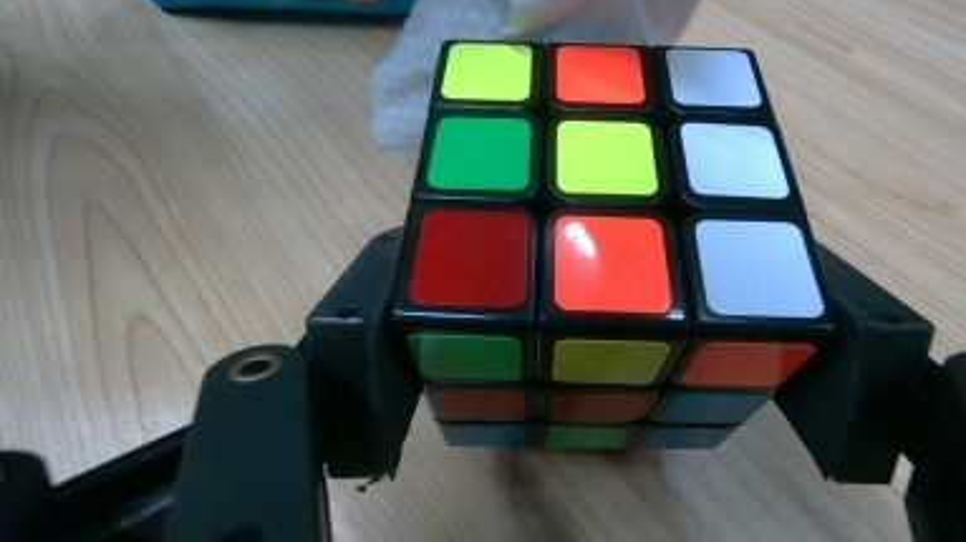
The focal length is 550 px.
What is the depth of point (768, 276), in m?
0.073
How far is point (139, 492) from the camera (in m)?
0.062
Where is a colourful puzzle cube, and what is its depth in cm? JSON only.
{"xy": [606, 233], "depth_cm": 7.6}
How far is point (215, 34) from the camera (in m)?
0.225
